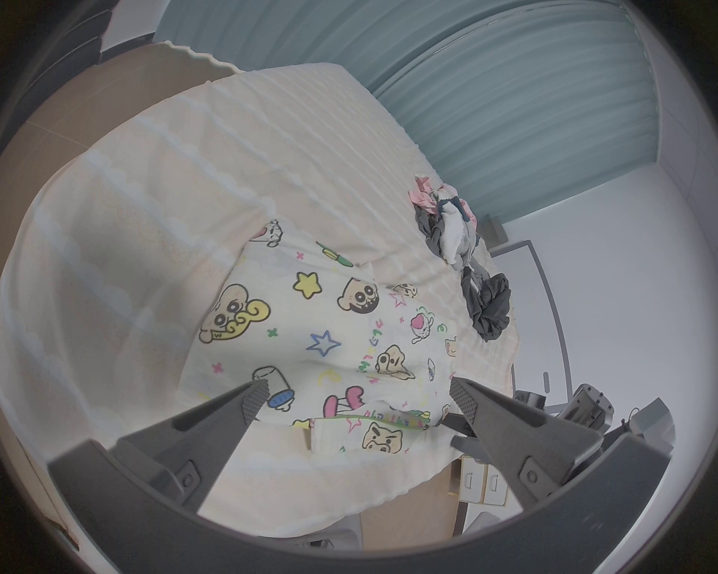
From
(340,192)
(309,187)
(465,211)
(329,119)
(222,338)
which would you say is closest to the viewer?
(222,338)

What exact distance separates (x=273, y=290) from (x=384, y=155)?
0.561 metres

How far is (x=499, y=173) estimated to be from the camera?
1241 millimetres

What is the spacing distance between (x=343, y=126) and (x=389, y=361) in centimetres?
52.8

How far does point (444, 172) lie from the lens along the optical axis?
1354 millimetres

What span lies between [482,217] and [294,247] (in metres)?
2.227

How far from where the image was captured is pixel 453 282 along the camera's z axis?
57.5 cm

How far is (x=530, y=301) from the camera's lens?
1.265 metres

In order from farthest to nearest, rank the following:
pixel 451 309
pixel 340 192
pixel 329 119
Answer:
pixel 451 309 > pixel 329 119 > pixel 340 192

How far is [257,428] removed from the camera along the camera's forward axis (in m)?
0.118

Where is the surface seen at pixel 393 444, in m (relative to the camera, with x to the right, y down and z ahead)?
(0.040, 0.184, 0.187)

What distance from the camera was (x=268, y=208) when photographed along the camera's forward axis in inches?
7.77

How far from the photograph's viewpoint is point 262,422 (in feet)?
0.401

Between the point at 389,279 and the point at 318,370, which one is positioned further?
the point at 389,279

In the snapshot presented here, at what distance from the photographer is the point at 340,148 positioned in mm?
347

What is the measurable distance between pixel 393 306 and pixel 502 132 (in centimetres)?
166.5

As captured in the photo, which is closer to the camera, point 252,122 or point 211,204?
point 211,204

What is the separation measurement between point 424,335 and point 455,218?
43.8cm

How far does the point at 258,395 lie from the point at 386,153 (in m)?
0.673

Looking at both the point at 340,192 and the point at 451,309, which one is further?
the point at 451,309

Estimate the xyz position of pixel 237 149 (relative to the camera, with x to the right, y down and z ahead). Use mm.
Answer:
(-151, -172, 185)

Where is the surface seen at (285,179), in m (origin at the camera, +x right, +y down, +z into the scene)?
(-0.097, -0.141, 0.227)

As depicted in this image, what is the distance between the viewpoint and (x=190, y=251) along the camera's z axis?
12.9 cm
